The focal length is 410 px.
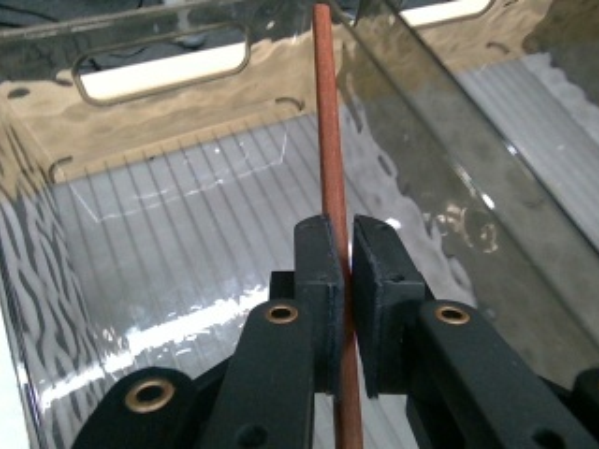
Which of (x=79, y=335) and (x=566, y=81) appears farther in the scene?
(x=566, y=81)

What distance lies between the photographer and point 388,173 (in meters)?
0.198

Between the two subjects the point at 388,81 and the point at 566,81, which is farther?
the point at 566,81

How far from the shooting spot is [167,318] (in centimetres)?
18.8

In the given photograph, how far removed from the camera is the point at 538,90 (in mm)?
293

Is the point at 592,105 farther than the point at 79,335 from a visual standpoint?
Yes

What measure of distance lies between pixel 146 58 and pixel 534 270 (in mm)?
202

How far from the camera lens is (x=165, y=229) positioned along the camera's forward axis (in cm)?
20.9

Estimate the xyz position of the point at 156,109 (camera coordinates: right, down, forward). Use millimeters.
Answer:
(-78, -63, 223)

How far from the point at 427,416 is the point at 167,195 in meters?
0.182

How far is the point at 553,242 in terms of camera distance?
0.511 ft

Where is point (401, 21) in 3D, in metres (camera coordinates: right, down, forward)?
(0.049, -0.097, 0.192)

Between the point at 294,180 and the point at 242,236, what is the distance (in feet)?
0.150

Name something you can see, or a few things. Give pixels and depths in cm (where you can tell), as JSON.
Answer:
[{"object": "brown chopstick", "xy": [328, 141]}, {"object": "bin", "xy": [143, 188], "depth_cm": 21.8}]

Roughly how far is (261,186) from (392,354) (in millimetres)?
162

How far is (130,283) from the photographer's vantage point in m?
0.194

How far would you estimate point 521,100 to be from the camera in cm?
28.8

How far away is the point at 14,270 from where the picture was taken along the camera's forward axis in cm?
12.6
